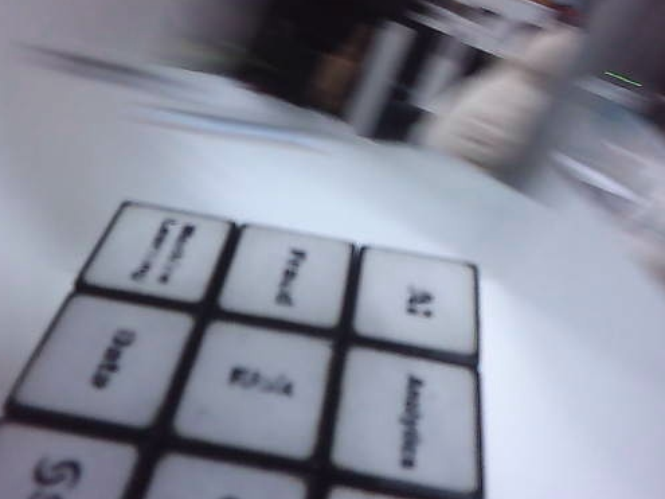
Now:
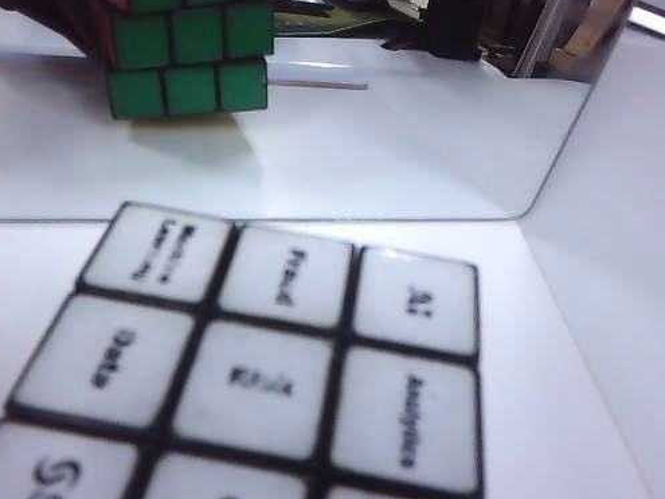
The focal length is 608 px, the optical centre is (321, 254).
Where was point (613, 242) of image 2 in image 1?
[505, 273]
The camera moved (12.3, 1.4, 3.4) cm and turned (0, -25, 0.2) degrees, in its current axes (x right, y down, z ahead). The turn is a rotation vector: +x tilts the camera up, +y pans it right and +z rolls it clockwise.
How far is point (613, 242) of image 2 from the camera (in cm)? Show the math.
Same point in image 1: (505, 273)
Lens distortion: small
With the camera's turn undone = (505, 273) rotated by (0, 25, -0.2) degrees = (865, 277)
Parallax in x = 865 − 613 = 252 px
Pixels from centre = 865 − 321 = 544 px
Depth = (focal length × move right − pixels from centre × move ahead) / parallax = (608 × 12.3 − 544 × 3.4) / 252 = (7478.4 − 1849.6) / 252 = 5628.8 / 252 = 22.3 cm
